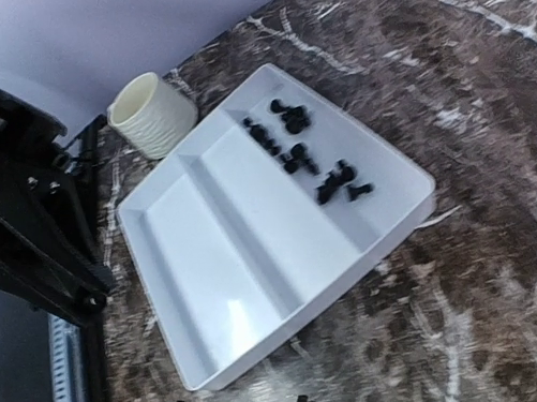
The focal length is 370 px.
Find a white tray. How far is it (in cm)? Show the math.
Pixel: (242, 258)
Edge pixels: (156, 313), (363, 125)
Size in pixels = sqrt((363 - 156)**2 + (313 - 125)**2) = 280 px
Actual size ~ 26.9 cm
Depth = focal length * actual size / size in pixels = 370 * 26.9 / 280 = 35.5 cm
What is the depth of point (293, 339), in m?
0.304
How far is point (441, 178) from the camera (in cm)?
28.5
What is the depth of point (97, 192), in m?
0.576
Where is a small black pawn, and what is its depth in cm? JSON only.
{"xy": [354, 191], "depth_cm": 31.6}
